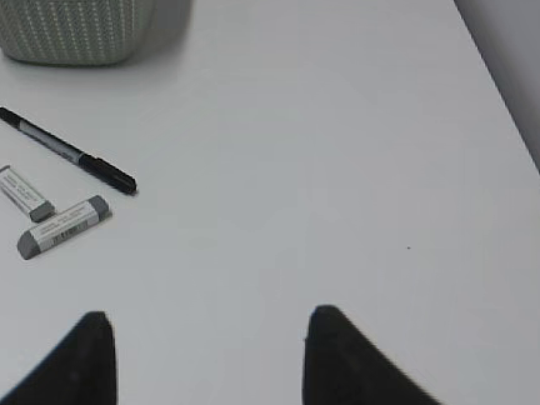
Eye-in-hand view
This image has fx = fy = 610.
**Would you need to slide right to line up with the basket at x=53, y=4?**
no

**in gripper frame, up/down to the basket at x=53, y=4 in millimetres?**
up: 33 mm

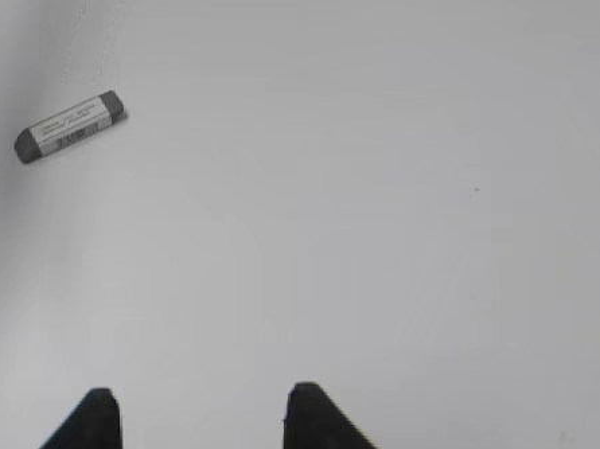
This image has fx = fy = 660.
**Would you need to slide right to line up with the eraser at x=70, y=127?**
no

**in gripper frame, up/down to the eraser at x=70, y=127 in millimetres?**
up: 7 mm

